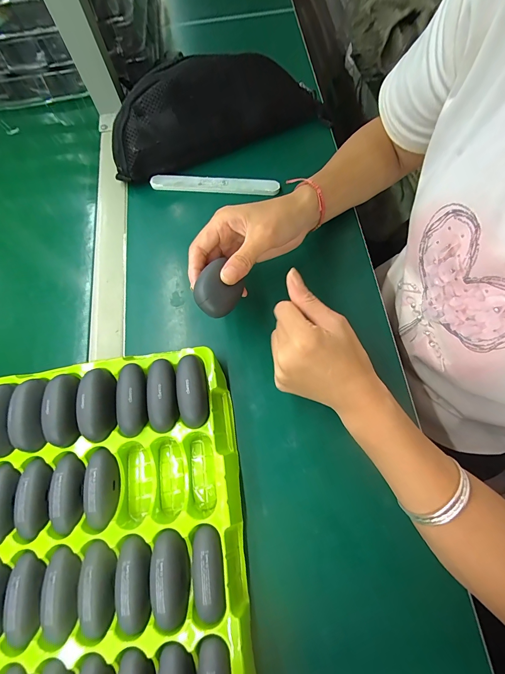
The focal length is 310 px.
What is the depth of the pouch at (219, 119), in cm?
42.9
